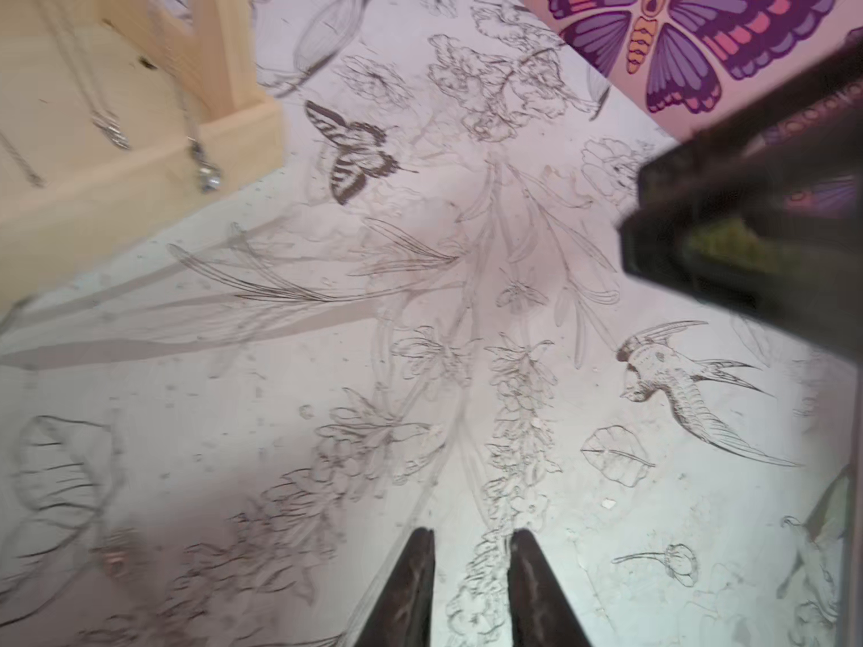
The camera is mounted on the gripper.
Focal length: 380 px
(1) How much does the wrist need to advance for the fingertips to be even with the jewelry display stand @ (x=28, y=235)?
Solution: 91 millimetres from the fingertips.
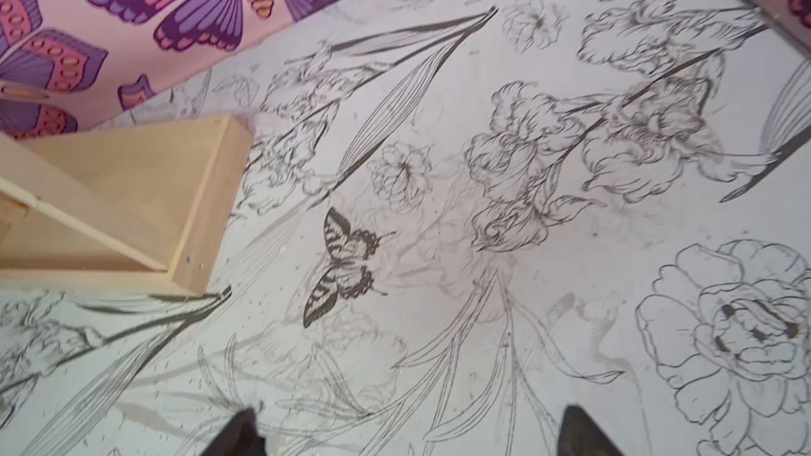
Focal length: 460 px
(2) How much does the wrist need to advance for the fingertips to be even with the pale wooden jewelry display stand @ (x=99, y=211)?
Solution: 207 millimetres from the fingertips.
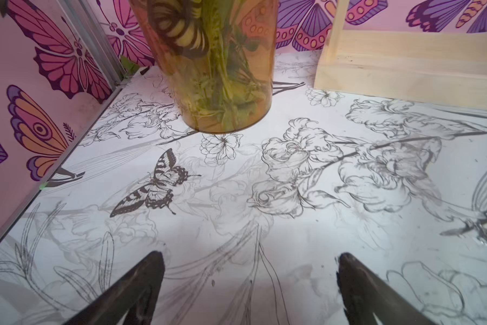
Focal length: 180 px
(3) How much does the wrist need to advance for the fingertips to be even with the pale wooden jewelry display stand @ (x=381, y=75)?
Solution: 205 millimetres from the fingertips.
